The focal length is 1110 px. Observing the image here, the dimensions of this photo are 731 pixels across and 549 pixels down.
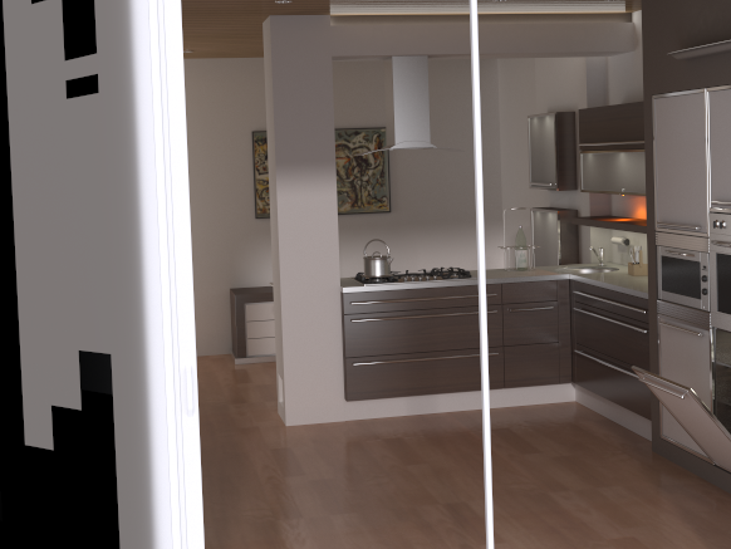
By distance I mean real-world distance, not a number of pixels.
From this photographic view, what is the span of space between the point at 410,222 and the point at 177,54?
6871 mm

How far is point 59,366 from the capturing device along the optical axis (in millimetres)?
3727

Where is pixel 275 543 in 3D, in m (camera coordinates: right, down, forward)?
(-0.41, 1.23, 5.21)

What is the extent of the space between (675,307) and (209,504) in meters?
2.71

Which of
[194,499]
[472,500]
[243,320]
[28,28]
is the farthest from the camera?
[243,320]

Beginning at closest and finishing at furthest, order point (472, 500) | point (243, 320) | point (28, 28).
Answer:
point (28, 28) < point (472, 500) < point (243, 320)

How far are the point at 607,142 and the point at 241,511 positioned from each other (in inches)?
139

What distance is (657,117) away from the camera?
6.18 m

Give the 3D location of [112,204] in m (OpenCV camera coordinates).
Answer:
(-0.84, -0.24, 3.71)

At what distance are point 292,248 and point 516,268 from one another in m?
1.70

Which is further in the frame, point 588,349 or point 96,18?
point 588,349

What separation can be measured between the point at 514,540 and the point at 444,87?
611 cm

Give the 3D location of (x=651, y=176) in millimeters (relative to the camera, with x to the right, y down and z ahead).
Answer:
(1617, -555, 6283)

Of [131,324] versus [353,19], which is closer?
[131,324]

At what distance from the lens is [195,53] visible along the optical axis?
31.1 feet

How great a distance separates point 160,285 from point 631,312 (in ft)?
12.4

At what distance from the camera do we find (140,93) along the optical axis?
369 centimetres

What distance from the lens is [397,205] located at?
34.4 feet

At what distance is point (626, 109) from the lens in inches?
283

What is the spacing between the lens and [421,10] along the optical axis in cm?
719

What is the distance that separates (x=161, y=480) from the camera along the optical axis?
3.83 meters

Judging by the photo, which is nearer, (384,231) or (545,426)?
(545,426)

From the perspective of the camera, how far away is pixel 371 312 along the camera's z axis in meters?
7.41
